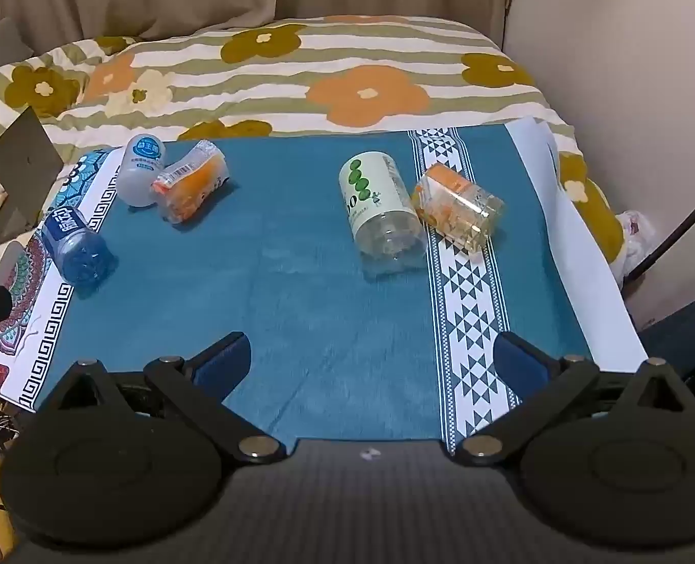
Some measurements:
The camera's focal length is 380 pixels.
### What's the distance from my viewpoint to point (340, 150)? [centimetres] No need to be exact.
46 centimetres

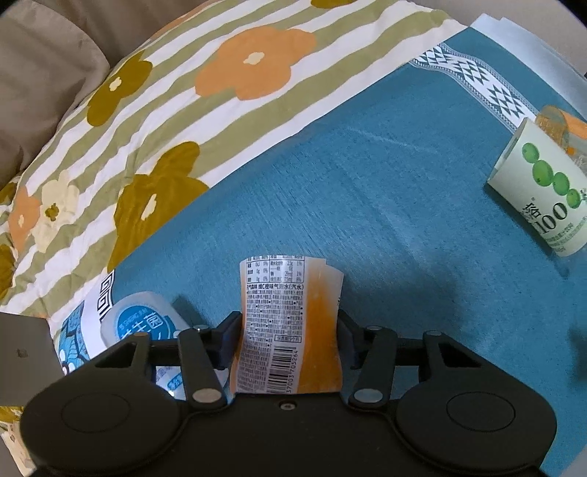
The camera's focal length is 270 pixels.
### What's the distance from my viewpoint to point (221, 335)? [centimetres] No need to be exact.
11 centimetres

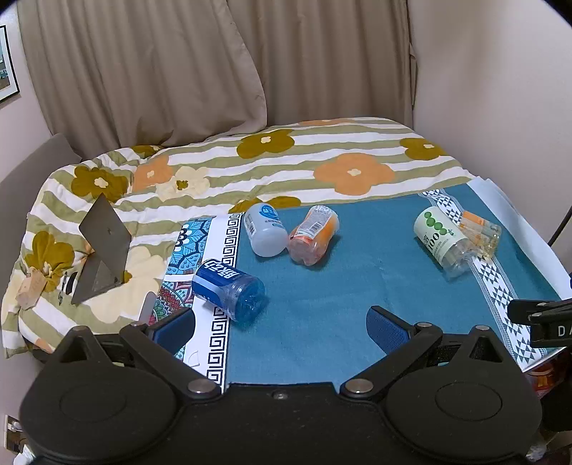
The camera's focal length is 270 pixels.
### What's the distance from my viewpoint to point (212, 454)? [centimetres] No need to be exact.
4 centimetres

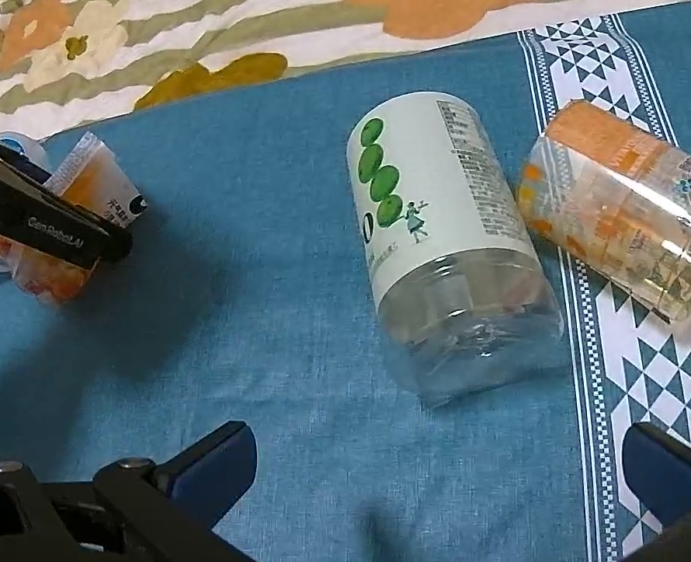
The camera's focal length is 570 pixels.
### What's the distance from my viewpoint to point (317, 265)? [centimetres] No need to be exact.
28 centimetres

